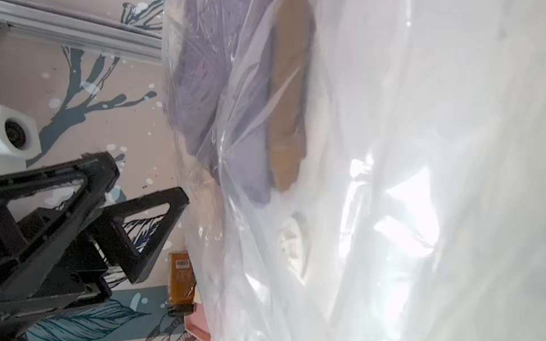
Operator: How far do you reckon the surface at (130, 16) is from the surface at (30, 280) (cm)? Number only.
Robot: 72.5
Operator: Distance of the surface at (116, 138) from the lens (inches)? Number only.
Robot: 33.4
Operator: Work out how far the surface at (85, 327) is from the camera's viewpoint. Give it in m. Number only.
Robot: 0.736
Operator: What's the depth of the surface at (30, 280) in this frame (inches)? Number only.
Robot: 9.2
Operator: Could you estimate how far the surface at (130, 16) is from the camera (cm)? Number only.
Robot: 86.3
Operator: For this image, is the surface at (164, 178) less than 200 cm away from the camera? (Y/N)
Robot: Y
